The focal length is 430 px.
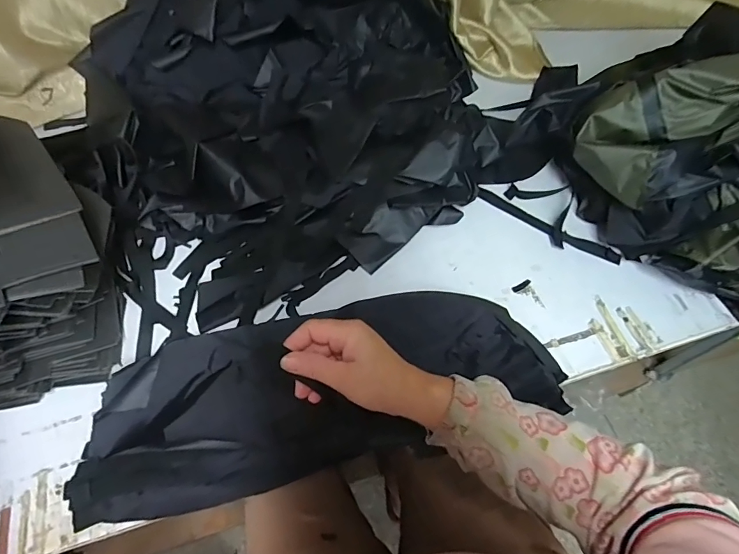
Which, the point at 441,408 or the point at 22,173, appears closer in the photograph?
the point at 441,408

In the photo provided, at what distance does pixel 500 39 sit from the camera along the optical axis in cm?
87.6

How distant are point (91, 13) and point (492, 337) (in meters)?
0.92

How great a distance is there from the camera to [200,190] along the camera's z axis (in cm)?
64.4

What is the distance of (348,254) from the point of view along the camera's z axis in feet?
2.14

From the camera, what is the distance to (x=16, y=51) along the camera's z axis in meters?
0.77

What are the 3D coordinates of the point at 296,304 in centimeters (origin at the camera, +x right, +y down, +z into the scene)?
(-10.6, 3.9, 63.3)

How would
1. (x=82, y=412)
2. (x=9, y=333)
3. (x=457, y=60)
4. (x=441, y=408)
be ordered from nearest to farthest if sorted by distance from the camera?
(x=441, y=408), (x=9, y=333), (x=82, y=412), (x=457, y=60)

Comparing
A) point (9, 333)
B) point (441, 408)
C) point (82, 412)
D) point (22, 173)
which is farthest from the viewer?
point (82, 412)

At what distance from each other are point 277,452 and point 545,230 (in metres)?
0.52

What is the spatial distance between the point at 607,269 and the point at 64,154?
87.2 centimetres

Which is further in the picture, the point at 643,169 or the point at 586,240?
the point at 586,240

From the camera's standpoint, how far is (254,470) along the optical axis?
543mm

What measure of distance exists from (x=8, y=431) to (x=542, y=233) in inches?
31.10

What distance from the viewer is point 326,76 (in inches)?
29.11

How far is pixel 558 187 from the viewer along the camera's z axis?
754 millimetres

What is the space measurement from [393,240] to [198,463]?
40.0 centimetres

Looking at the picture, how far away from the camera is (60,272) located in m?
0.41

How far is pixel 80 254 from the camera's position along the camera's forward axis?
421 mm

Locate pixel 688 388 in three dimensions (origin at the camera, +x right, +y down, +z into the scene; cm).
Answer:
(98.9, 34.5, 134.9)

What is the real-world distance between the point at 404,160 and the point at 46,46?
71.0 cm

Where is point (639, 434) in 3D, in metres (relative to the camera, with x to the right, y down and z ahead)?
(0.769, 0.448, 1.237)

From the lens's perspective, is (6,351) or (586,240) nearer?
(6,351)
